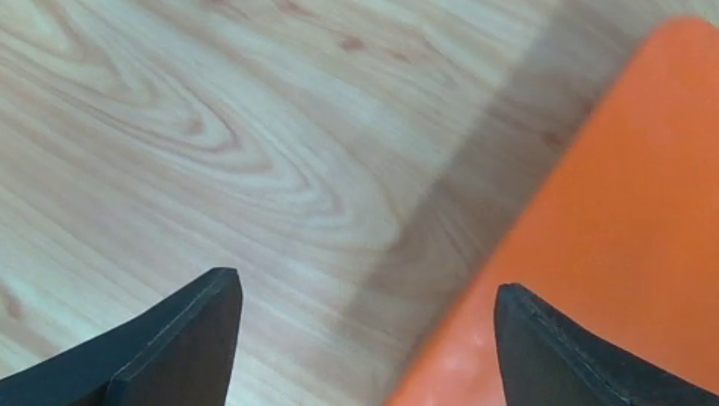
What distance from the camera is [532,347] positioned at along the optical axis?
0.114 meters

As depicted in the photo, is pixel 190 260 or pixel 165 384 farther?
pixel 190 260

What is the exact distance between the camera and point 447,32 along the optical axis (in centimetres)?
28.3

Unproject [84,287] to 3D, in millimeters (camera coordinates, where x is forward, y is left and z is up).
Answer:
(286, 122, -37)

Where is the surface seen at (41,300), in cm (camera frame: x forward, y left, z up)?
(28.6, 14.1, -4.3)

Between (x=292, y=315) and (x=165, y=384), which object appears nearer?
(x=165, y=384)

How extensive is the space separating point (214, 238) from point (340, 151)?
0.067 meters

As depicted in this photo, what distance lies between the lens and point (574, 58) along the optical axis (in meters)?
0.281

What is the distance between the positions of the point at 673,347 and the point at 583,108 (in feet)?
0.368

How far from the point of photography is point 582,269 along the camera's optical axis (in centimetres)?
21.6

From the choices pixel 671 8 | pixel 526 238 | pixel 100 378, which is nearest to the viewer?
pixel 100 378

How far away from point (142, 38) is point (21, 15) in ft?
0.183

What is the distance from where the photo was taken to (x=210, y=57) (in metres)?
0.286

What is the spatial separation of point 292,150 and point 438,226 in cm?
7.2

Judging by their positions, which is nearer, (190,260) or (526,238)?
(526,238)

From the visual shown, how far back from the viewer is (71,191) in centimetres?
28.7

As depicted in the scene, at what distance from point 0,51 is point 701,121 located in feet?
0.946

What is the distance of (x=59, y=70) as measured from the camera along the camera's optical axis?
0.288 metres

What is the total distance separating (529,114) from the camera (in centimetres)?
28.1

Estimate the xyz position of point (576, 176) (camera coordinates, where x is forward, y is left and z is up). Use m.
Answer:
(0.218, -0.074, 0.009)

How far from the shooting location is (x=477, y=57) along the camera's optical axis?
282 mm

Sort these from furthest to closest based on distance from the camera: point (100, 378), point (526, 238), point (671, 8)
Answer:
point (671, 8), point (526, 238), point (100, 378)

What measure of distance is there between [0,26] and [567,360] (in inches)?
11.45
